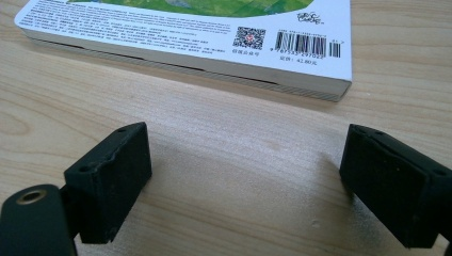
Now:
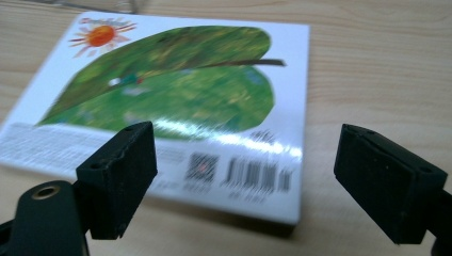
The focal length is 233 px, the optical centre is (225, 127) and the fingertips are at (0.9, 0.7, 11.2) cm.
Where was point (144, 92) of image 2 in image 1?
out of view
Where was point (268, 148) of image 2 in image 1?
[314, 26]
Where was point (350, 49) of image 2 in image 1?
out of view
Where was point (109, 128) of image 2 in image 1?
[148, 7]
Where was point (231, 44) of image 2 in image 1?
out of view
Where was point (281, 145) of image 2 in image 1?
[329, 23]
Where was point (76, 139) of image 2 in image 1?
[114, 13]
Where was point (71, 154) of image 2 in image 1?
[110, 24]
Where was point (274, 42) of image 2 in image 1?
out of view
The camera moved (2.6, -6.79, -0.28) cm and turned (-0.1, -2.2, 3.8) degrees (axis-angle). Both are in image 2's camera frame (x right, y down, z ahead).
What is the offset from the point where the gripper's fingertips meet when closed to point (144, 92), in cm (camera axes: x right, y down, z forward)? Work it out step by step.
Match in image 1: out of view, so can't triangulate
Depth by eye ≈ 14.8 cm
Right of the camera = (x − centre x) × depth / focal length = (144 − 225) × 14.8 / 233 = -5.1 cm
Down from the camera = (y − centre y) × depth / focal length = (92 − 127) × 14.8 / 233 = -2.2 cm
From the fingertips = (right, down, depth) − fingertips = (-5.1, -2.2, 14.8) − (0.9, 0.7, 11.2) = (-6.0, -2.9, 3.6) cm
Would closing now pinch that exact spot? no
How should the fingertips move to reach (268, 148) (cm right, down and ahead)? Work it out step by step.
Match in image 1: (314, 26)
Lens distortion: small
Without the rotation = (314, 26) rotated by (0.1, 2.2, -3.8) degrees = (317, 18)
Parallax in y = 18 − 148 = -130 px
Pixels from centre = 18 − 127 = -109 px
Depth = (focal length × move down − pixels from centre × move ahead) / parallax = (233 × (-6.79) − (-109) × (-0.28)) / (-130) = (-1582.07 − 30.52) / (-130) = -1612.59 / (-130) = 12.4 cm
Right of the camera = (x − centre x) × depth / focal length = (268 − 225) × 12.4 / 233 = 2.3 cm
Down from the camera = (y − centre y) × depth / focal length = (148 − 127) × 12.4 / 233 = 1.1 cm
From the fingertips = (right, down, depth) − fingertips = (2.3, 1.1, 12.4) − (0.9, 0.7, 11.2) = (1.4, 0.4, 1.2) cm
Would closing now pinch that exact spot? maybe
